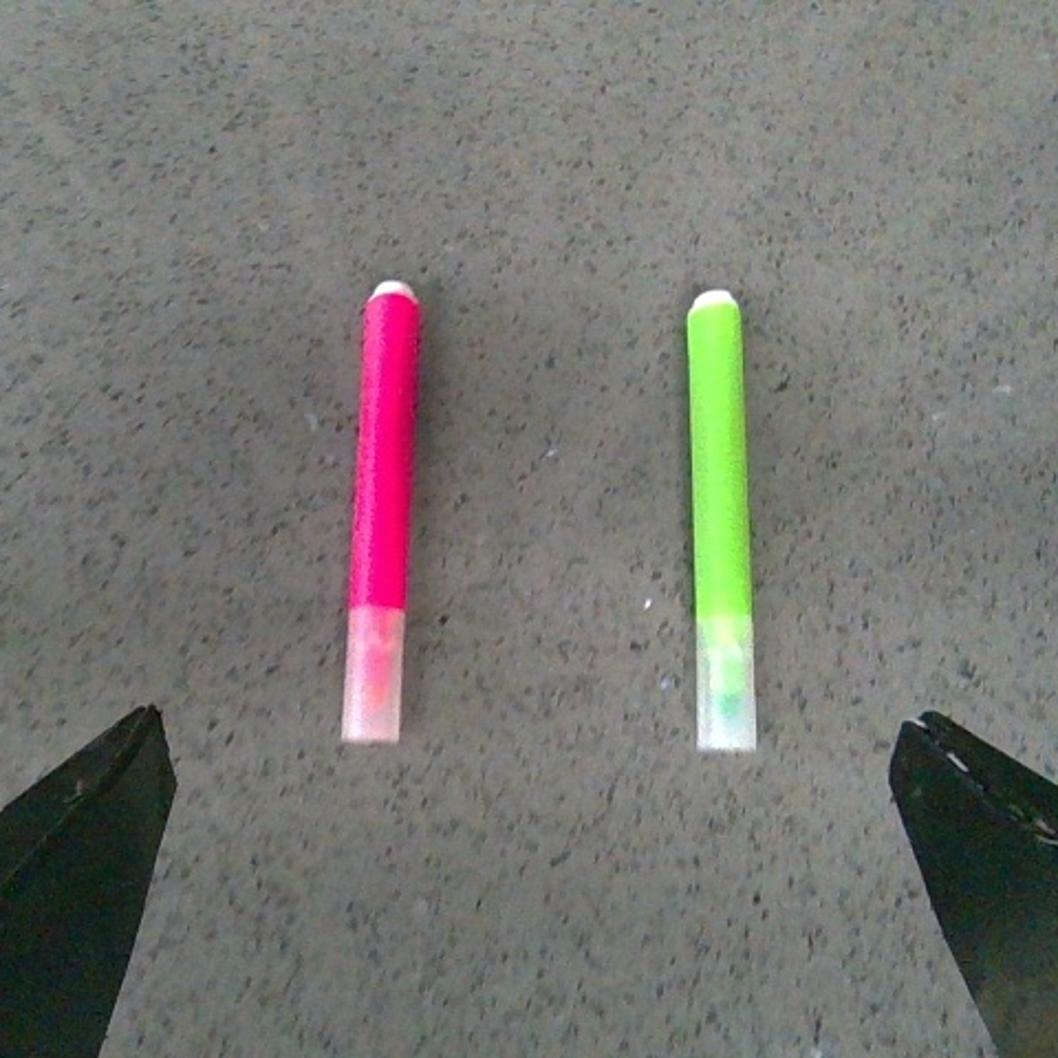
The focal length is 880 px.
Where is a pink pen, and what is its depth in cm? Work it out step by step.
Location: (393, 314)
Edge pixels: (370, 740), (393, 282)
Apparent span = sqrt((393 - 370)^2 + (740 - 282)^2) = 459 px
Real span ≈ 12.7 cm
Depth = focal length * real span / apparent span = 880 * 12.7 / 459 = 24.3 cm
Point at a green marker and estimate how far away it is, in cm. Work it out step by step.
Location: (726, 717)
Edge pixels: (716, 291), (726, 750)
Apparent span = sqrt((726 - 716)^2 + (750 - 291)^2) = 459 px
Real span ≈ 12.7 cm
Depth = focal length * real span / apparent span = 880 * 12.7 / 459 = 24.3 cm
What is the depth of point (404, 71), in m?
0.28
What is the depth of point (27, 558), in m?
0.25
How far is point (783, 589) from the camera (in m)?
0.24
